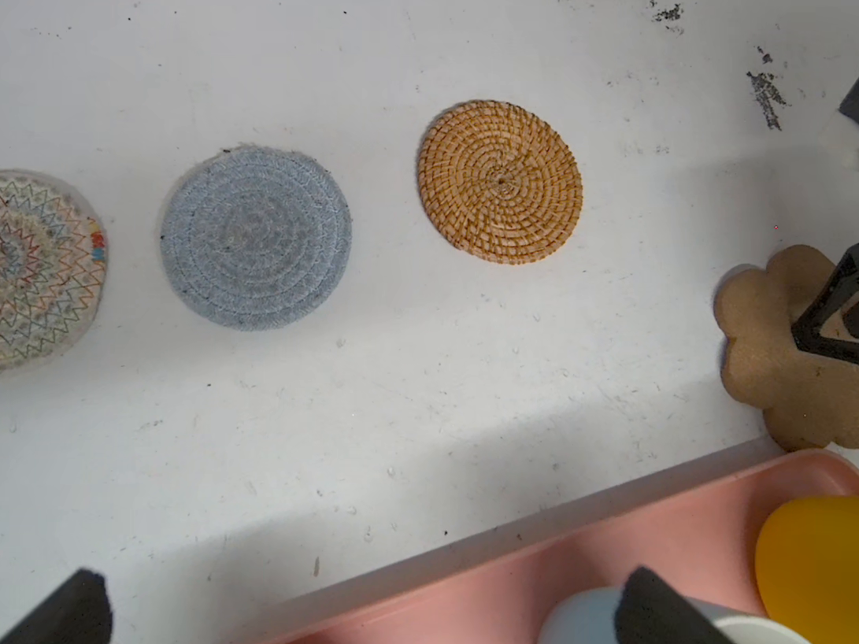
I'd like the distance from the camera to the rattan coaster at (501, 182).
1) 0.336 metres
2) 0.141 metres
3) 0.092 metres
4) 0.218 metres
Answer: 1) 0.336 metres
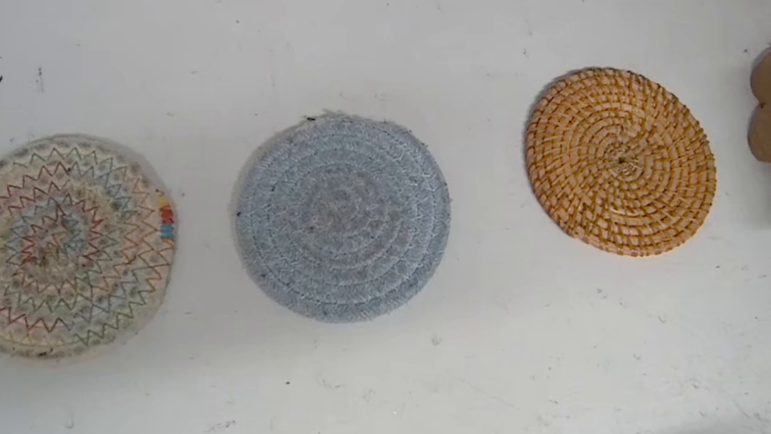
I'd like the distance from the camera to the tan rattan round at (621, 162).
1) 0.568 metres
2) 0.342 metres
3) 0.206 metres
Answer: 2) 0.342 metres
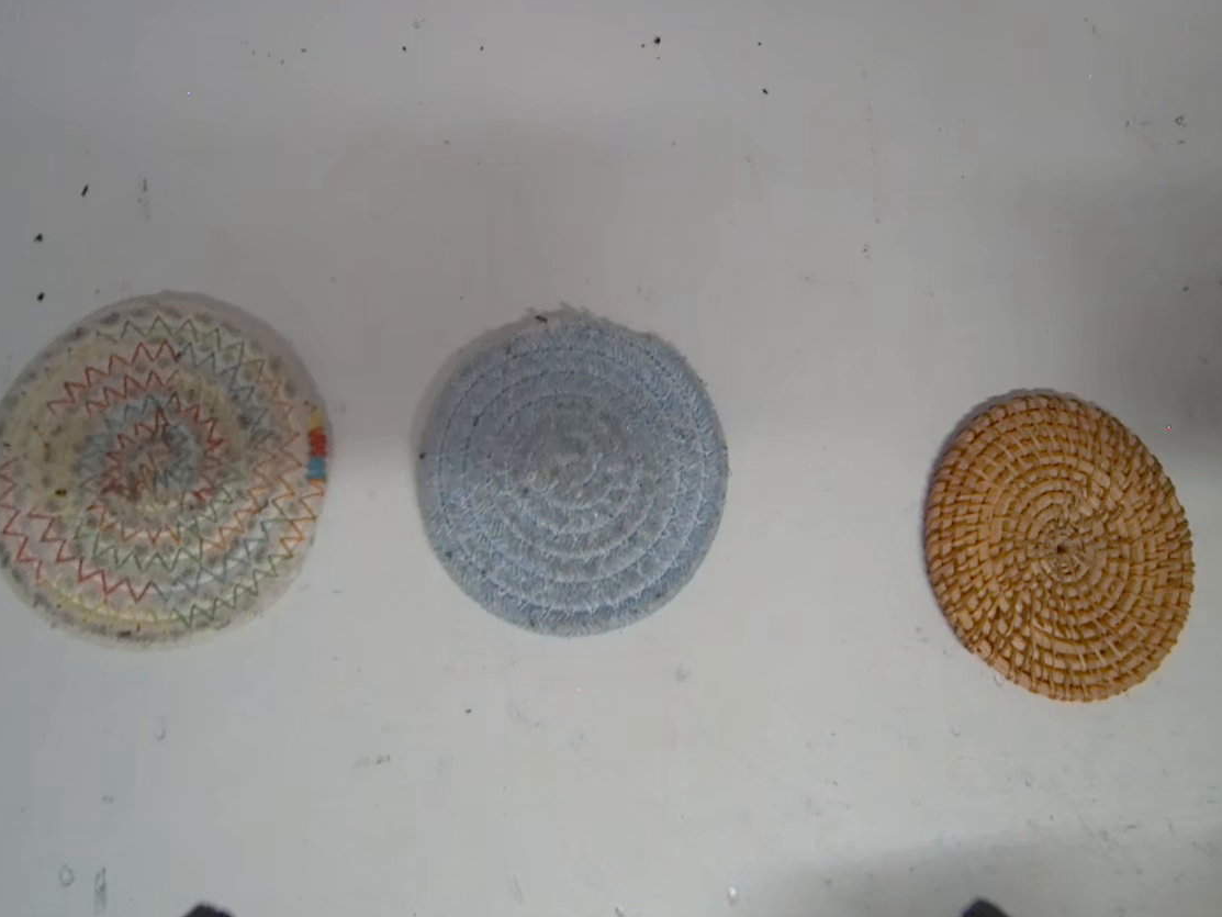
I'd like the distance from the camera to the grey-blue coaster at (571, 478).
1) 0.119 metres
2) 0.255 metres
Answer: 2) 0.255 metres
